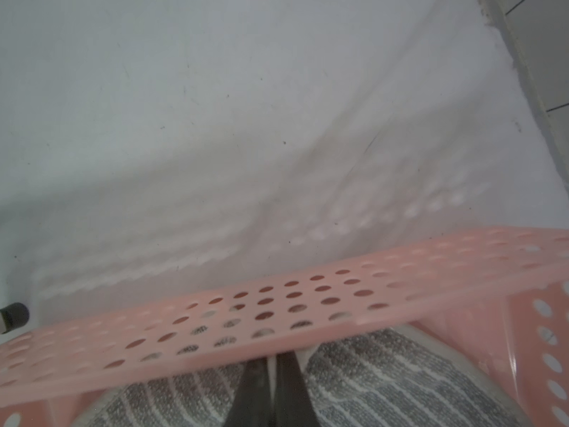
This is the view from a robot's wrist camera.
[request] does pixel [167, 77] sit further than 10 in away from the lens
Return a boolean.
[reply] False
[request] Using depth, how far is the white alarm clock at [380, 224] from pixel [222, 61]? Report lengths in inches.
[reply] I don't see the white alarm clock anywhere in the frame.
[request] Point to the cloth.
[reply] [383, 380]
